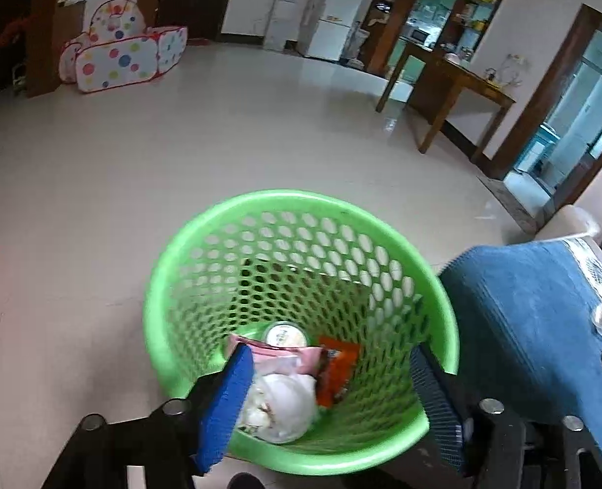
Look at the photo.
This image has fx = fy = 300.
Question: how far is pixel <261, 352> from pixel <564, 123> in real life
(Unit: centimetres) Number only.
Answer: 478.5

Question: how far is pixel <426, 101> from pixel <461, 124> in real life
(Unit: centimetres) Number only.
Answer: 52.3

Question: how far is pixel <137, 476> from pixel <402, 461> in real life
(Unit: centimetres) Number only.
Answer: 63.6

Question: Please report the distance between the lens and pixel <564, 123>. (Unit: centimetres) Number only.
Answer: 278.9

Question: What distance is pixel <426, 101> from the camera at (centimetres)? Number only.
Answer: 290.8

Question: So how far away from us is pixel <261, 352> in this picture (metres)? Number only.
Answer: 0.384

